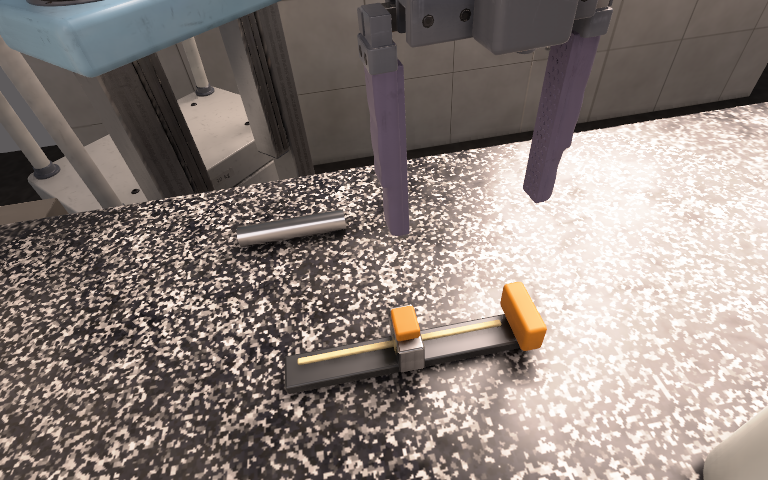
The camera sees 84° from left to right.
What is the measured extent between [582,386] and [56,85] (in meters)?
1.977

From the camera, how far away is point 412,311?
287mm

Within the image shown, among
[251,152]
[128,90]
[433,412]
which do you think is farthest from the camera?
[251,152]

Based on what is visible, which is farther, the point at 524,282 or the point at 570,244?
the point at 570,244

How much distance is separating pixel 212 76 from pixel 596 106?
5.690 ft

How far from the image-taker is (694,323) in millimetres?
316

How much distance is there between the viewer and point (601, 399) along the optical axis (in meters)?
0.281

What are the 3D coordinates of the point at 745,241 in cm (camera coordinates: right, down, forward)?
(31.3, 0.1, 37.0)

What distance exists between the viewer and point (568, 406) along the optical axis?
27.9cm

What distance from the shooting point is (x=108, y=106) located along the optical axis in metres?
0.633

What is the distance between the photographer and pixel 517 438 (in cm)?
26.7

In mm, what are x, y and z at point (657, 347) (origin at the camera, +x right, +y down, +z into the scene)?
(195, 77, 305)

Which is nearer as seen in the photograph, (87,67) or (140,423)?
(140,423)

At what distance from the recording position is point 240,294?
0.366 m

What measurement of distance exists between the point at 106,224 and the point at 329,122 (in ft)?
4.954

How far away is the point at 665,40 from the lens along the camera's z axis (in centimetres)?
188.9

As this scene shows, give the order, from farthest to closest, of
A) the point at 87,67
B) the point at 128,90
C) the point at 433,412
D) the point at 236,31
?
the point at 236,31, the point at 128,90, the point at 87,67, the point at 433,412

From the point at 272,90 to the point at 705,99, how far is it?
2282mm

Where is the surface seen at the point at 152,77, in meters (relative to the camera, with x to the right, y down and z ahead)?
(-0.354, -0.249, 0.655)

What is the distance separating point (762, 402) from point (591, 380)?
0.102 meters

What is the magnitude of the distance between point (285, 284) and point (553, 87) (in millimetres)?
258

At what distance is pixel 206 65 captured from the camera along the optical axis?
1.623 m

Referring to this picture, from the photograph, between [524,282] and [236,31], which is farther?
[236,31]
